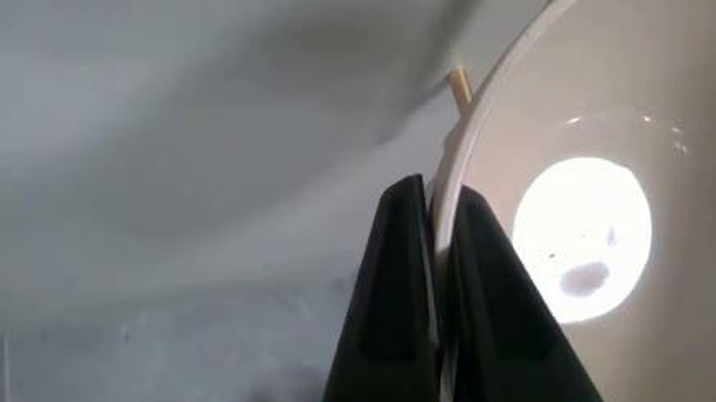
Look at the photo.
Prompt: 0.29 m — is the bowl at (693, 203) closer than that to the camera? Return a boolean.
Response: True

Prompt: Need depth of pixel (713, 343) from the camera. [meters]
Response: 0.157 m

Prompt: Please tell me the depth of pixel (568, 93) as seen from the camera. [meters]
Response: 0.144 m

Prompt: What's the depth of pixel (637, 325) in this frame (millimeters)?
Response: 167 mm

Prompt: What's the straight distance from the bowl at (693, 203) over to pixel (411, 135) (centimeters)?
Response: 17.7 cm

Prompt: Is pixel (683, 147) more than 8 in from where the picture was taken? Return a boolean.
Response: False

